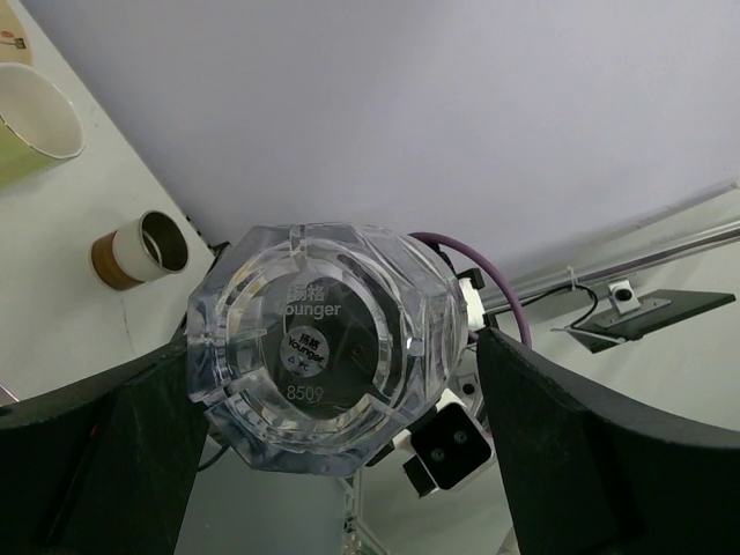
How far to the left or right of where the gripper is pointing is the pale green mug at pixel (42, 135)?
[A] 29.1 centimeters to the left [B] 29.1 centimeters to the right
[A]

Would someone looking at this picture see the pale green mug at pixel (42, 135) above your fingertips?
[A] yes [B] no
[A]

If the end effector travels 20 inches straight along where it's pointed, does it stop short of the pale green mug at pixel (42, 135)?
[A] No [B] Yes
[A]

